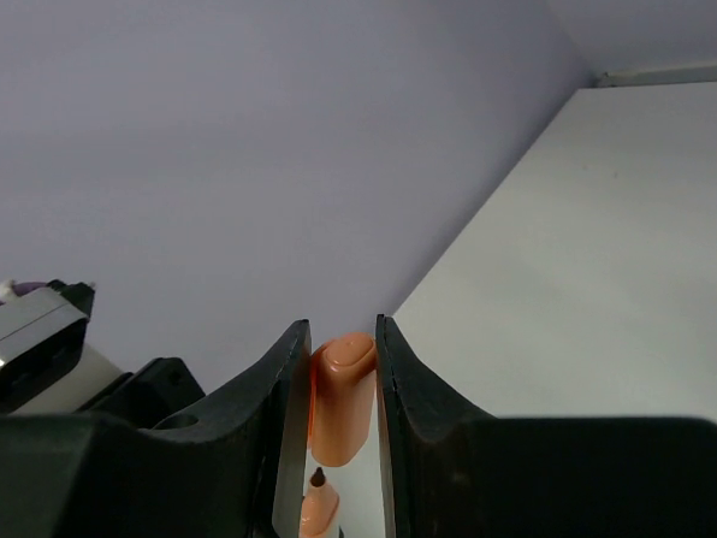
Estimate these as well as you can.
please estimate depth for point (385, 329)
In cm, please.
approx. 13.3 cm
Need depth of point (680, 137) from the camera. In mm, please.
approx. 510 mm
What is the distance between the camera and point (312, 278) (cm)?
approx. 67.9 cm
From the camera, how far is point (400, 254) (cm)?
approx. 70.6 cm
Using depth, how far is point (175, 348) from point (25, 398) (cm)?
approx. 46.6 cm
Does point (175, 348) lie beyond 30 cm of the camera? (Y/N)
Y
